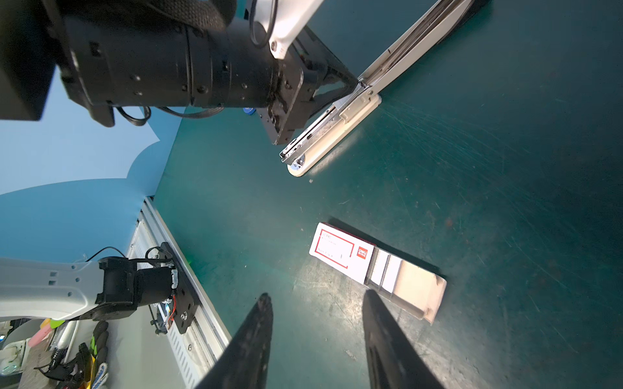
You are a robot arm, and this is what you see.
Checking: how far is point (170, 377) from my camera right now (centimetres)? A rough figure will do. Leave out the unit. 41
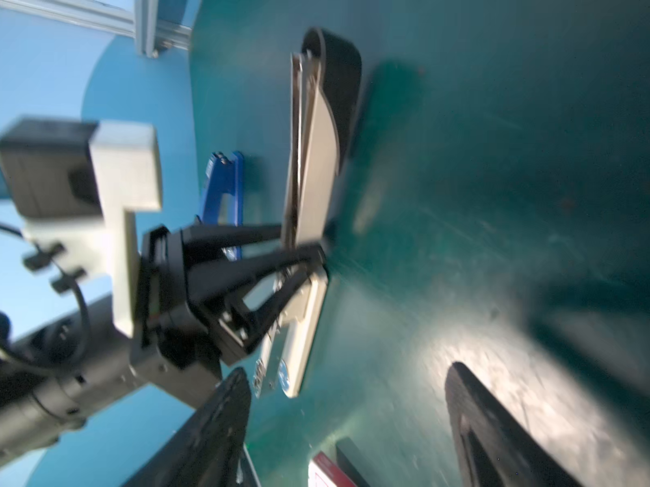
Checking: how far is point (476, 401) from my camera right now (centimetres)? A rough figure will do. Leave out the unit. 8
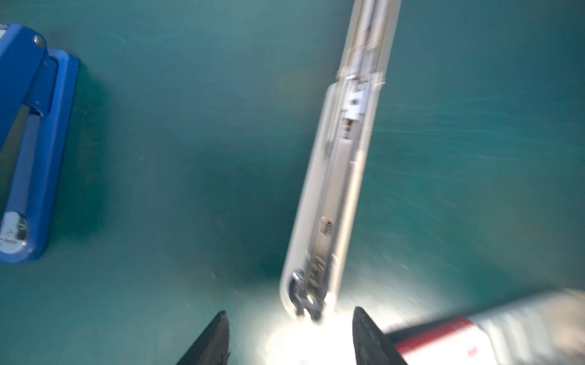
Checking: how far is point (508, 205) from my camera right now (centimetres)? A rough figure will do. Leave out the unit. 14
